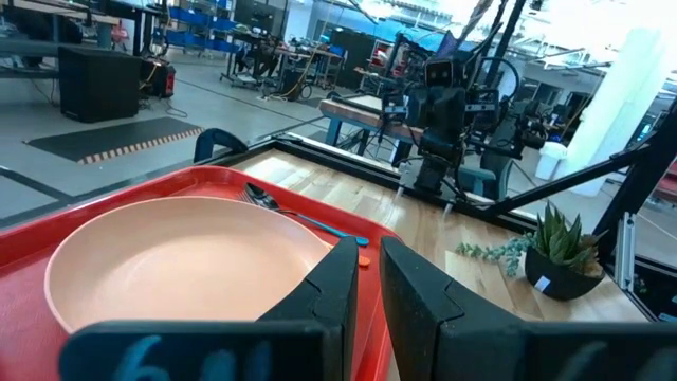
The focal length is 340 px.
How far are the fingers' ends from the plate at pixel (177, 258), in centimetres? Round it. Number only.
31
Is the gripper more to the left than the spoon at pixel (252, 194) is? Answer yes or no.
no
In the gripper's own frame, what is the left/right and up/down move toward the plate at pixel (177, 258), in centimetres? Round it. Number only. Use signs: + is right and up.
-18, -13
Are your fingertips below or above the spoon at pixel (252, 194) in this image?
below
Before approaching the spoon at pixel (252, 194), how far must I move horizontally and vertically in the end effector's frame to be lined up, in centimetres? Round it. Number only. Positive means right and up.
-14, -12
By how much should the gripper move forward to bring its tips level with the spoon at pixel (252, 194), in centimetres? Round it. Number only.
38
